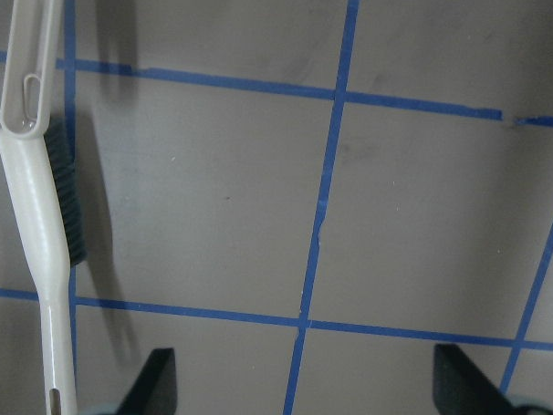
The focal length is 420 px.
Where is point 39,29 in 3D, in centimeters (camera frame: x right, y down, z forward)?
(-17.1, -12.9, 30.1)

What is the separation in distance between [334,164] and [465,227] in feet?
0.49

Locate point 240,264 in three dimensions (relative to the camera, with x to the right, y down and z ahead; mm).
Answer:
(-37, 58, 432)

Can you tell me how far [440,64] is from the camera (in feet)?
1.24

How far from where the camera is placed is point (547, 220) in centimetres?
42.2

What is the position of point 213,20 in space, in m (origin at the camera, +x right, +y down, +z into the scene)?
(-0.055, -0.163, 0.365)

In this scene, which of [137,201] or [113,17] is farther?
[137,201]

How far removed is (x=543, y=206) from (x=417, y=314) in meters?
0.17

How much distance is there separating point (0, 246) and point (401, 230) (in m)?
0.40

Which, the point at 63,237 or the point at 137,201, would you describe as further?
the point at 137,201

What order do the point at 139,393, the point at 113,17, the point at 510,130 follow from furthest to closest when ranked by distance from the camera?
the point at 510,130 → the point at 113,17 → the point at 139,393

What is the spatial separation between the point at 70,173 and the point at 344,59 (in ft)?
0.90

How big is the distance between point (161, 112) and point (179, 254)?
14.1 cm

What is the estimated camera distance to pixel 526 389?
0.48 m

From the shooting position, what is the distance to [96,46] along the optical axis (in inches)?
14.55

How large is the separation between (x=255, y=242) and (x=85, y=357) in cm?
23.0

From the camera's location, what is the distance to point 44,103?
0.31 meters

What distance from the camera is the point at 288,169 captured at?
40.4cm

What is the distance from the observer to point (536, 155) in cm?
40.3

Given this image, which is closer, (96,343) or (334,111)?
(334,111)

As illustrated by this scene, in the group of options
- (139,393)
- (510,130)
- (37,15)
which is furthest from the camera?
(510,130)

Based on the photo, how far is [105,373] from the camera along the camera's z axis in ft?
1.53

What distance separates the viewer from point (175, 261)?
0.43m
